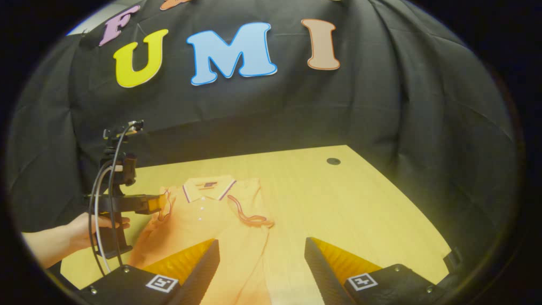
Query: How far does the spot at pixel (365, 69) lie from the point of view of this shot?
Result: Roughly 589 millimetres
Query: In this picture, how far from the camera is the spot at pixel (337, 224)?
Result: Roughly 341 millimetres
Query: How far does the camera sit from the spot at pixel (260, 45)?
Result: Roughly 559 millimetres
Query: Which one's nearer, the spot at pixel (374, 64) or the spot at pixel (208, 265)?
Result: The spot at pixel (208, 265)
